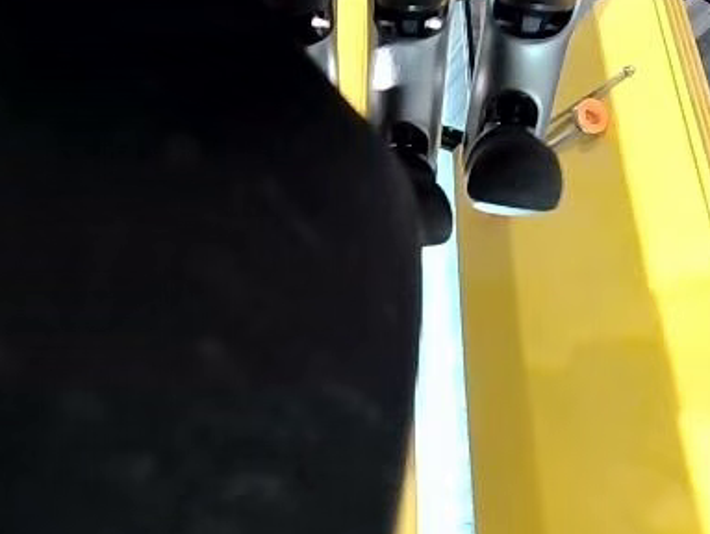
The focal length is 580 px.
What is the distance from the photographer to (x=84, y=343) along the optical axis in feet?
0.134

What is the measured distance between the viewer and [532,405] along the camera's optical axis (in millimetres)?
607

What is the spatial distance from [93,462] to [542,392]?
0.613 metres

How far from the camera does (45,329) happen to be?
4.0 cm

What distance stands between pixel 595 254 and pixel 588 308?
0.187ft

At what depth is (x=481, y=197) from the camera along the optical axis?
0.124 metres

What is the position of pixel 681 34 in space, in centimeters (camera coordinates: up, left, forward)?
(23.2, -32.6, 58.3)

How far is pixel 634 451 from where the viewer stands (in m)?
0.514

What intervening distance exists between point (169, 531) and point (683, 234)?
22.69 inches

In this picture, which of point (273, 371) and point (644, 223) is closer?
point (273, 371)

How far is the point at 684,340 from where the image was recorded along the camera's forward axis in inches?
19.83

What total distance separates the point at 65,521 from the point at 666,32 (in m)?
0.681

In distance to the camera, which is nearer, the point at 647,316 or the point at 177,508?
the point at 177,508

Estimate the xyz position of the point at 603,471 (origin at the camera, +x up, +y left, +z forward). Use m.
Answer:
(-0.183, -0.222, 0.529)

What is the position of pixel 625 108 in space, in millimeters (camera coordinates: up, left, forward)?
(166, -282, 610)

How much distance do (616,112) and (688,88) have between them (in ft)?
0.255

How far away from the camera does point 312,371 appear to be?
0.049 metres

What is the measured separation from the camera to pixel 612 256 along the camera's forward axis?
23.02 inches

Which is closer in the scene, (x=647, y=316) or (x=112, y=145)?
(x=112, y=145)

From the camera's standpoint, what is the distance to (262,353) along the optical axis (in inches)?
1.80
